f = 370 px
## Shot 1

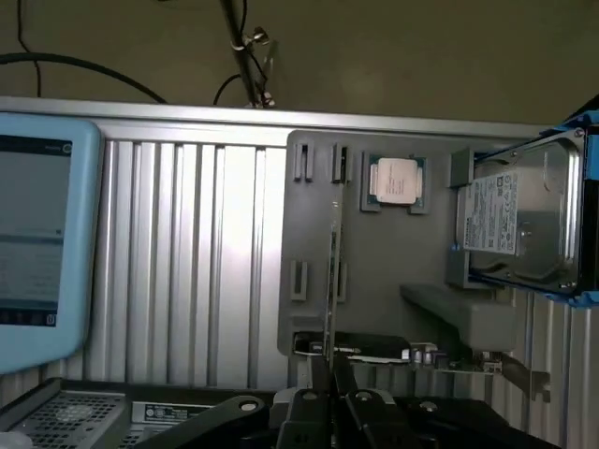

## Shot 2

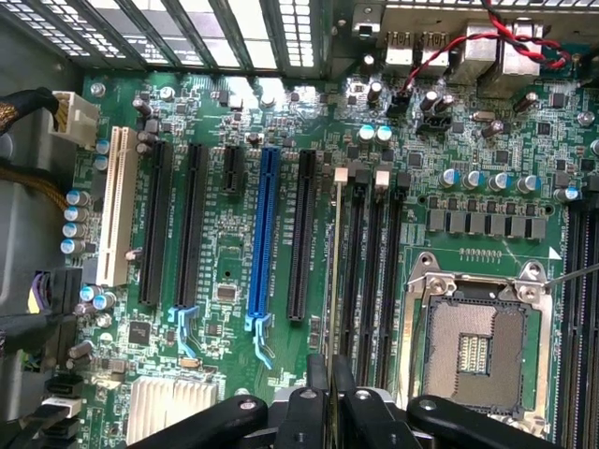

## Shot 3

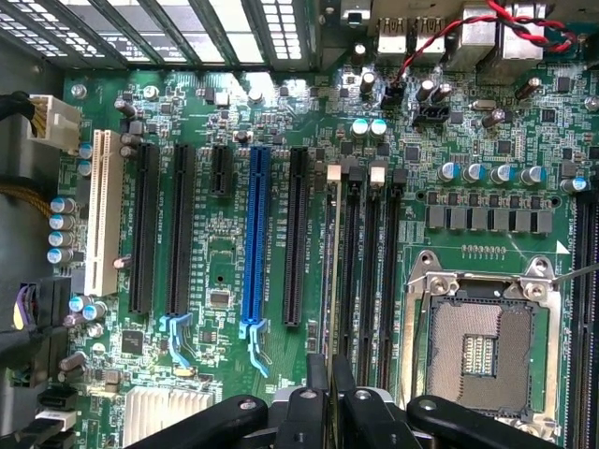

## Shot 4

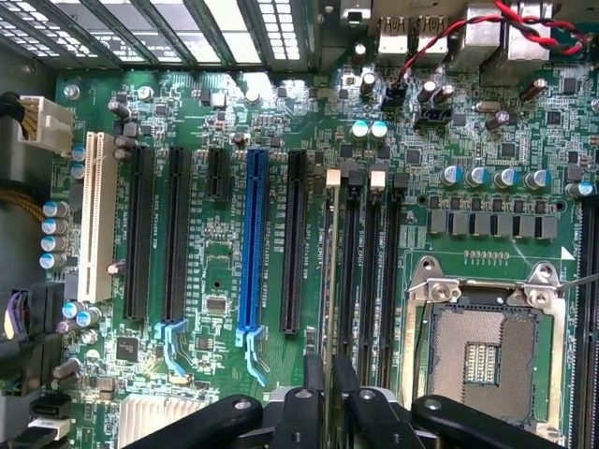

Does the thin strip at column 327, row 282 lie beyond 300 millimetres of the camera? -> no
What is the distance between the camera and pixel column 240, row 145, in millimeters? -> 193 millimetres
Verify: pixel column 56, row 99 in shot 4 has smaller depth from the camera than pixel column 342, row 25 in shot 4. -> no
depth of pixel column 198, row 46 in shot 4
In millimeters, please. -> 172 millimetres
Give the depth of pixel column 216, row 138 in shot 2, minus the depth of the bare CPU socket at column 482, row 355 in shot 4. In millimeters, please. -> 28 millimetres
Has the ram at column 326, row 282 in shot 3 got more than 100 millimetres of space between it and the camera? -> yes
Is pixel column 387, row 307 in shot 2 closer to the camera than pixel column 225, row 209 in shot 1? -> yes
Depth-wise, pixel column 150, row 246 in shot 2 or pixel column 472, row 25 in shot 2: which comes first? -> pixel column 472, row 25 in shot 2
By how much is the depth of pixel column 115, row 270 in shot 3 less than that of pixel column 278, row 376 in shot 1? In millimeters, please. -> 163 millimetres
